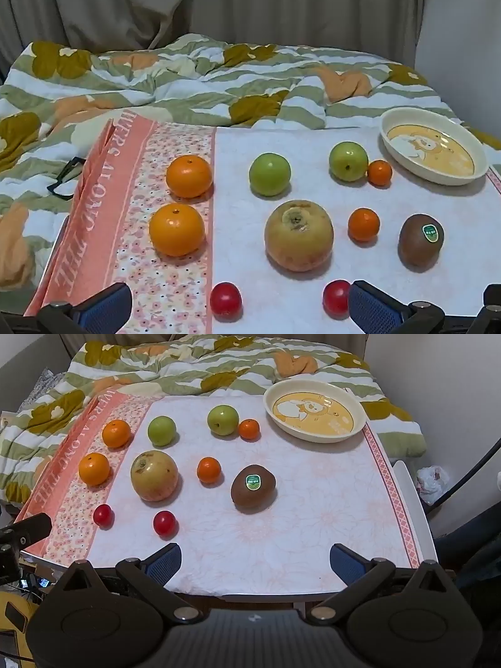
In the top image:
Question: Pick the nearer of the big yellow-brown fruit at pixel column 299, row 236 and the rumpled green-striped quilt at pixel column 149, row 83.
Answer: big yellow-brown fruit

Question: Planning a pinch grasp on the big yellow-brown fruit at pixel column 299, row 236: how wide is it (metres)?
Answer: 0.070

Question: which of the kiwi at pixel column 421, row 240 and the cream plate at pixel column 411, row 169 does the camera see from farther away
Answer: cream plate

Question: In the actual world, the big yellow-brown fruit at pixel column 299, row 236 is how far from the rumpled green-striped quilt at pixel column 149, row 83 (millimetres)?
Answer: 918

